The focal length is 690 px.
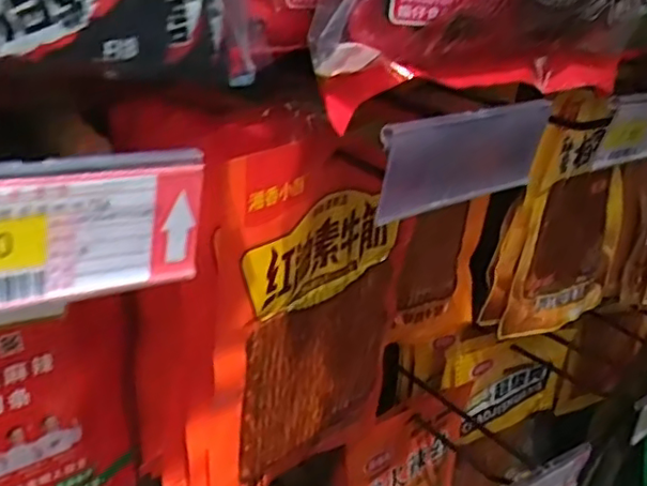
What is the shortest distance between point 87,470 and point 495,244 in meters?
0.408

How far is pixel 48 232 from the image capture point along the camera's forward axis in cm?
19.3

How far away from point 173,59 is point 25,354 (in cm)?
23.0

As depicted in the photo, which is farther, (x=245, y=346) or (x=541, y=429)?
(x=541, y=429)

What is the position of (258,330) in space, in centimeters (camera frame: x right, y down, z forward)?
(-3.5, 4.7, 37.1)

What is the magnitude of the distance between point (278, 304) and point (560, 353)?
46.7cm

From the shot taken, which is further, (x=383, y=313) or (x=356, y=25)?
(x=383, y=313)

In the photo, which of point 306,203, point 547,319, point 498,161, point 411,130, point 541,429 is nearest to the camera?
point 411,130

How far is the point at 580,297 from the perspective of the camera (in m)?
0.723

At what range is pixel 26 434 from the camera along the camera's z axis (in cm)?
38.1

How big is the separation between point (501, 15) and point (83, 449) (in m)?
0.332

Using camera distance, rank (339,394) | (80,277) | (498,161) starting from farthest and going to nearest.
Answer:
(339,394)
(498,161)
(80,277)

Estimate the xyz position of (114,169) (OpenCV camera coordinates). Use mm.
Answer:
(-60, -21, 198)

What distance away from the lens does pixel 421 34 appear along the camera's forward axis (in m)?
0.268

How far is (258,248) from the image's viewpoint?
13.56 inches

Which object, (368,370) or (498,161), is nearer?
(498,161)

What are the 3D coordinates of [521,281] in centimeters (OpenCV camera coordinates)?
(18.8, 3.6, 65.2)

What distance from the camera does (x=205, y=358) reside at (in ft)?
1.192

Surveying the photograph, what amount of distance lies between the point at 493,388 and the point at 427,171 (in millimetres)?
542

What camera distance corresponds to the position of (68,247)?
7.84 inches

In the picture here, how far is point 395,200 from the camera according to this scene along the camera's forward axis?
0.937ft

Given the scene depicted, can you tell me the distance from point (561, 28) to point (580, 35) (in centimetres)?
2.4

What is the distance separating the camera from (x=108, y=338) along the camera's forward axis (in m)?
0.402
